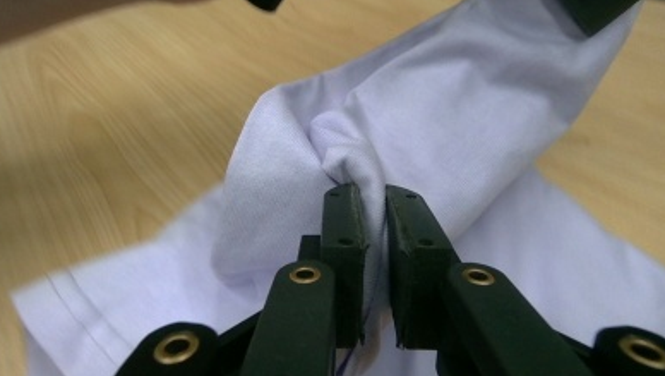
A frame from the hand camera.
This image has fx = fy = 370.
As for the spot at pixel 185,277 and the spot at pixel 475,194, the farther away is the spot at pixel 185,277.
Taking depth into account, the spot at pixel 185,277 and the spot at pixel 21,297 are 3.0 inches apart.
The spot at pixel 155,285 lies at roughly 6.8 inches from the camera.
The spot at pixel 197,98 lies at roughly 10.9 inches from the camera.
The estimated depth of the spot at pixel 537,244 from the camera is 6.9 inches.
Seen from the camera, the spot at pixel 355,280 lies at a depth of 3.0 inches.
